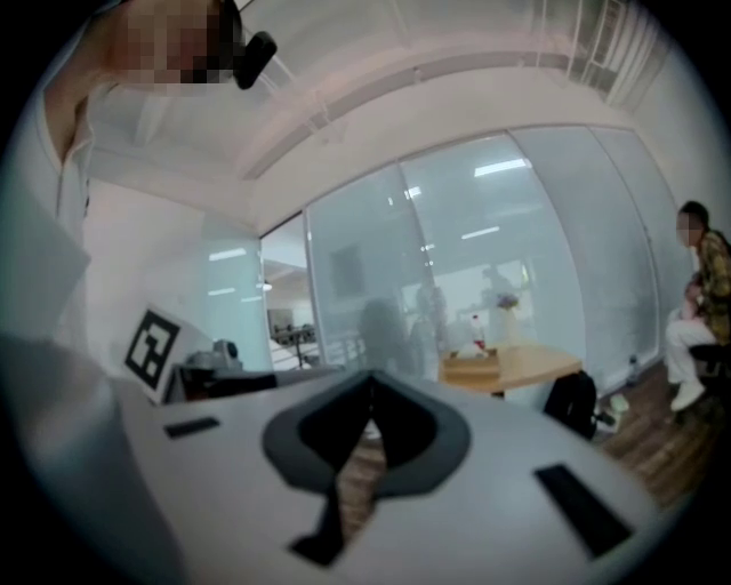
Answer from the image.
Which one's nearer, the holder located at 472,367 or pixel 368,142?
the holder located at 472,367
Is the bottle located at 476,331 out past 1 foot from the camera?
yes
How far is pixel 404,258 from where the picture was taken? Answer in feet.
4.1 feet
how far away is pixel 350,351 from the camera in this shot
Answer in feet.
4.6 feet
Checking: how far is pixel 490,288 from my camera right now? Answer in feet.
3.3 feet
